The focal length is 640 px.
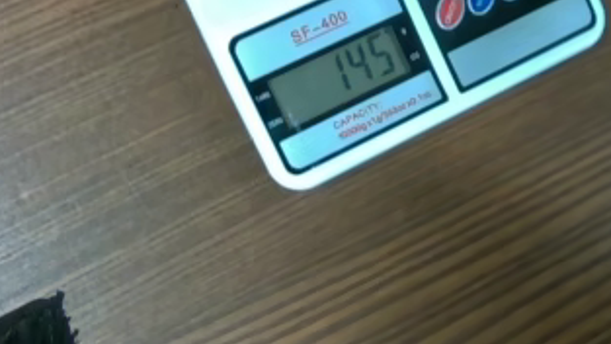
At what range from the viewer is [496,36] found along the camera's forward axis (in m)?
0.242

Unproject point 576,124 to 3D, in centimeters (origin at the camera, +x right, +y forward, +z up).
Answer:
(11.7, 26.1, 2.0)

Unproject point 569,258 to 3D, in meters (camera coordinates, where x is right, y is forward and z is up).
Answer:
(0.111, 0.260, -0.037)

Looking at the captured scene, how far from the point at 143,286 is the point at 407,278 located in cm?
10.1

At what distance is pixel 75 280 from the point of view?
0.818ft

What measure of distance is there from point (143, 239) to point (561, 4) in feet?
0.618

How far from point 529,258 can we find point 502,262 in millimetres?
12

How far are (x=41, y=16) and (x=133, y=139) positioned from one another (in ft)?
0.192

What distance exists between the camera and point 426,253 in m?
0.257

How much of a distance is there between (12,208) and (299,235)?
4.17 inches

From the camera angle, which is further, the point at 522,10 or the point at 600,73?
the point at 600,73

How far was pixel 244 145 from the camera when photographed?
0.832 ft

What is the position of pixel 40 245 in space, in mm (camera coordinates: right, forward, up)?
(-97, 249, -26)

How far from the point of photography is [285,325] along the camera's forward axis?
0.831 ft

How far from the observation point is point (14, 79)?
0.818 feet

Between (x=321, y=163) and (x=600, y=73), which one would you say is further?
(x=600, y=73)

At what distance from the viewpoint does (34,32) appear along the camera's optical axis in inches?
9.85

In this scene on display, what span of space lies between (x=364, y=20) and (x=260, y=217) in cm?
8.6

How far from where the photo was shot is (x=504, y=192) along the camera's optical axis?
259mm

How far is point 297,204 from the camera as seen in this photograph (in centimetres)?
25.5
